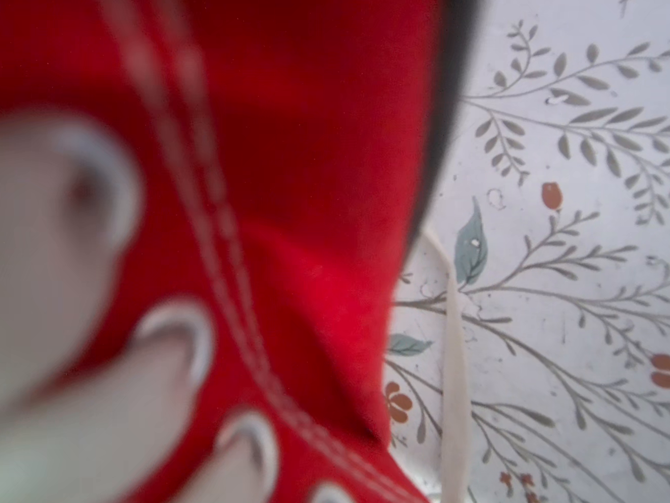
A straight line from the surface at 427,220 to the surface at 512,440 would be 8 cm long.
A straight line from the surface at 645,419 to the surface at 520,412 would be 3 cm long.
A straight line from the surface at 202,464 to the surface at 414,399 would be 10 cm long.
Between the surface at 414,399 and the surface at 202,464, the one that lies farther from the camera is the surface at 414,399.
The estimated depth of the surface at 512,440 from the camera is 13 cm.
From where the picture was taken, the surface at 601,396 is about 12 cm away.
Relative to the camera, the surface at 427,220 sits at a depth of 15 cm.
